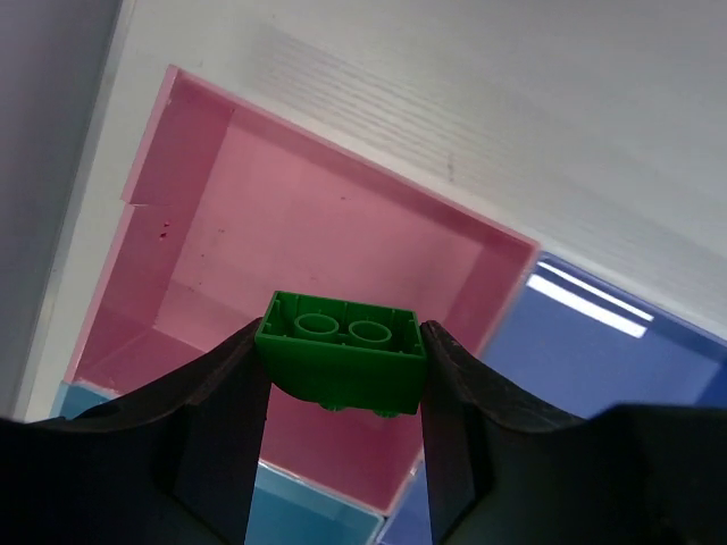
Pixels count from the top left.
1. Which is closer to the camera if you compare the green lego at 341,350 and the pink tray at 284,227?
green lego
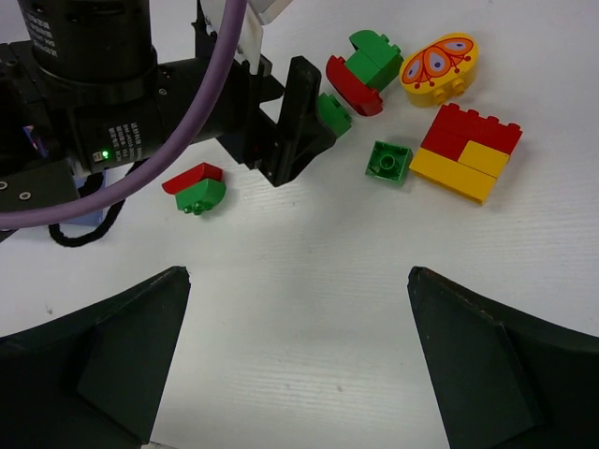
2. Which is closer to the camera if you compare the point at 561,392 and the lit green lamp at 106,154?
point at 561,392
